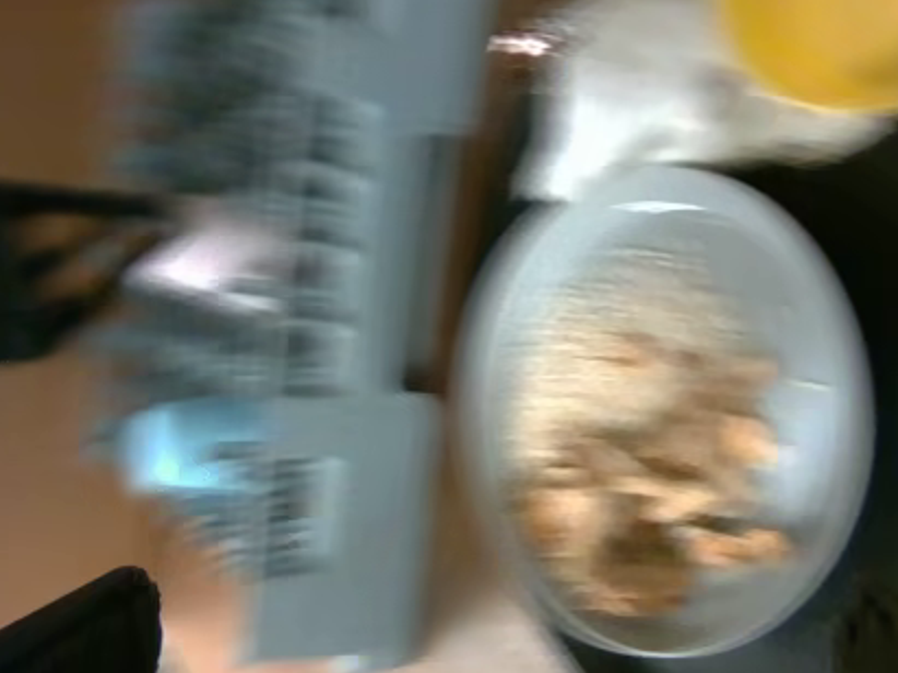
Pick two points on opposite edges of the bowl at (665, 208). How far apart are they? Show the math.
True size ≈ 18.1 cm
Edge pixels: (645, 169), (685, 655)
Size in the image = √((685 − 645)² + (655 − 169)²) = 488 px
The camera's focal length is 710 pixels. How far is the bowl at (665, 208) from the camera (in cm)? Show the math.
Distance = focal length × true size ÷ size in the image = 710 × 18.1 ÷ 488 = 26.3 cm
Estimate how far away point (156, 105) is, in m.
0.654
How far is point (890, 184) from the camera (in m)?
0.227
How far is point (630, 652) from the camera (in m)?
0.266
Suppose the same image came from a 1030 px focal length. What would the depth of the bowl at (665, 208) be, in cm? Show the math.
Distance = focal length × true size ÷ size in the image = 1030 × 18.1 ÷ 488 = 38.2 cm
